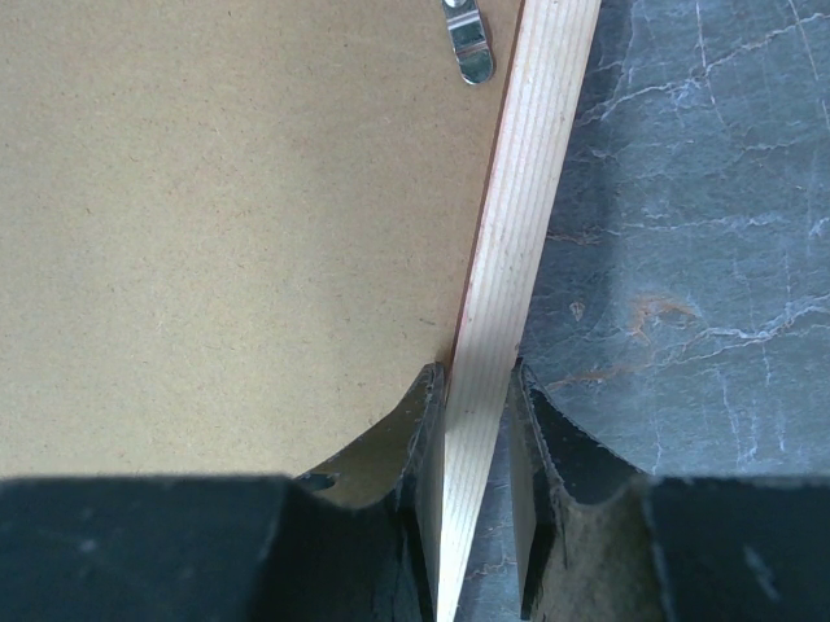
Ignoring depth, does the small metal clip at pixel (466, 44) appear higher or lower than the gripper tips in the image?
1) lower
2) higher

2)

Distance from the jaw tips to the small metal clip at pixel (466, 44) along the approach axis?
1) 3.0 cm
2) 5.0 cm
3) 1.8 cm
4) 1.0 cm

2)

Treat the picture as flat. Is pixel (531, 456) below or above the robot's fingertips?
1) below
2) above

1)

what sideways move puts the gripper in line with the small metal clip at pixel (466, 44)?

Left by 0.3 cm

